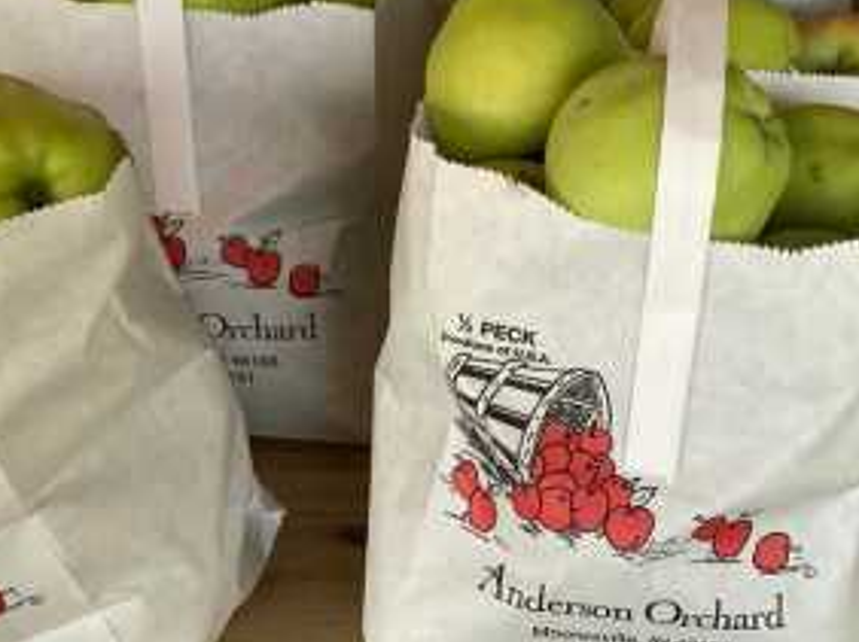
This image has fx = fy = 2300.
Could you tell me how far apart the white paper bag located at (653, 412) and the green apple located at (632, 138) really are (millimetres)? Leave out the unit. 85
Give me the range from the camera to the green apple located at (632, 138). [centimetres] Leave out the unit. 68.9
